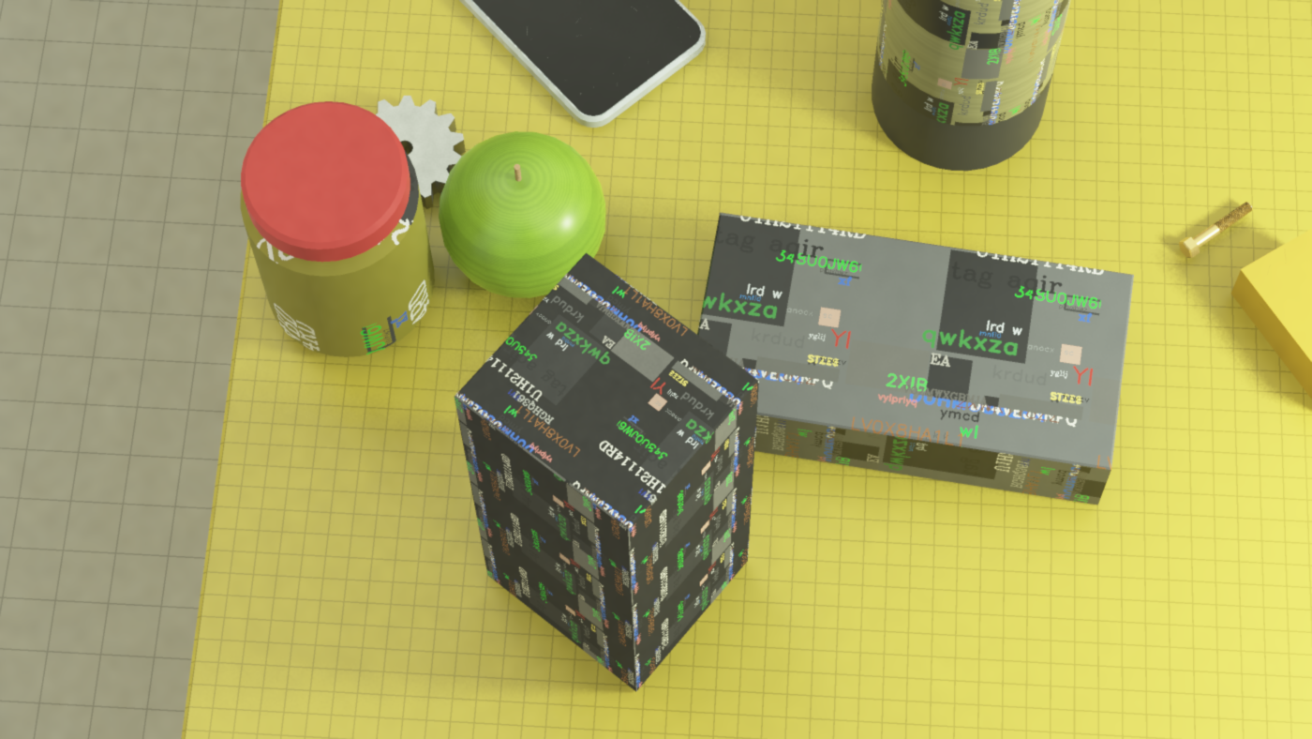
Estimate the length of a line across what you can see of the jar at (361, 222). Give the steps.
Physical size ≈ 6.9 cm
Endpoints: (252, 250), (422, 207)
Size in pixels = √((422 - 252)² + (250 - 207)²) = 175 px
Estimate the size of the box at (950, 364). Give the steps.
Physical size ≈ 17.2 cm
Endpoints: (698, 326), (1120, 390)
Size in pixels = √((1120 - 698)² + (390 - 326)²) = 427 px
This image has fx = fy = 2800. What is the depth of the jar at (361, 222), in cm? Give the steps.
Distance = focal length · physical size / size in pixels = 2800 · 6.9 / 175 = 110.4 cm
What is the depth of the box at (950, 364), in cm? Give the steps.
Distance = focal length · physical size / size in pixels = 2800 · 17.2 / 427 = 112.8 cm
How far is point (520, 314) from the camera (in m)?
1.185
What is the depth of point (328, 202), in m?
1.091
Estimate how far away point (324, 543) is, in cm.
114.4
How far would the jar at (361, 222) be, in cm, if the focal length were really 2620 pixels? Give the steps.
Distance = focal length · physical size / size in pixels = 2620 · 6.9 / 175 = 103.3 cm
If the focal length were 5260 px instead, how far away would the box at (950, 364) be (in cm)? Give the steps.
Distance = focal length · physical size / size in pixels = 5260 · 17.2 / 427 = 211.9 cm
